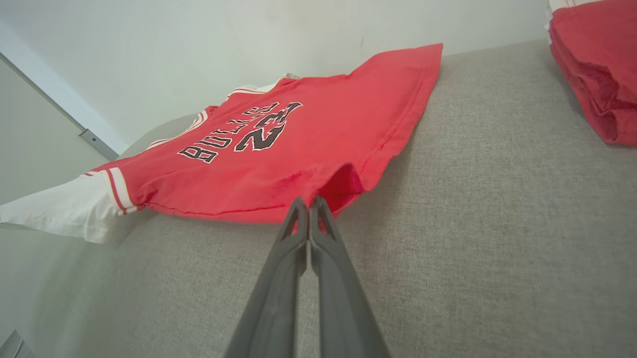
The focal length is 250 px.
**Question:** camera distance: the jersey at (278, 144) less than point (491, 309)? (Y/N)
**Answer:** N

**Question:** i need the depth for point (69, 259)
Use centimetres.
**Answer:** 32 centimetres

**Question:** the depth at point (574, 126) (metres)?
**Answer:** 0.16 metres

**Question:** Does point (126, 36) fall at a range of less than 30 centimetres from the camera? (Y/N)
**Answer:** N

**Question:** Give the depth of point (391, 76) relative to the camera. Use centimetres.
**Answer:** 28 centimetres

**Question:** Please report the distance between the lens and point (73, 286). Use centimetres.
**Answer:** 28 centimetres

